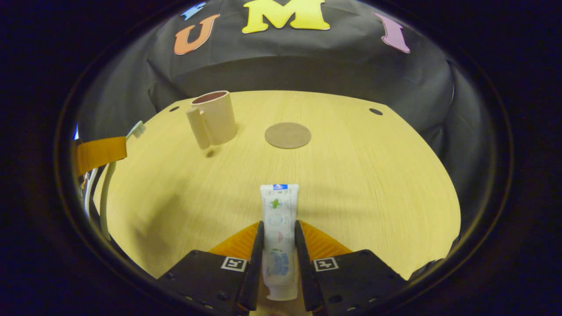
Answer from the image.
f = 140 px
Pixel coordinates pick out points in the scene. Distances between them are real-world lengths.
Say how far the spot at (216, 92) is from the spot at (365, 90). 0.598 m
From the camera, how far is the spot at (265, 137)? 0.290 m
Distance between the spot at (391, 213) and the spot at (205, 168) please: 0.319 m
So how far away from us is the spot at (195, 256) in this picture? 0.063 m
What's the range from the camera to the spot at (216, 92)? 0.255 m
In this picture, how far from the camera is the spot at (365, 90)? 0.456 m
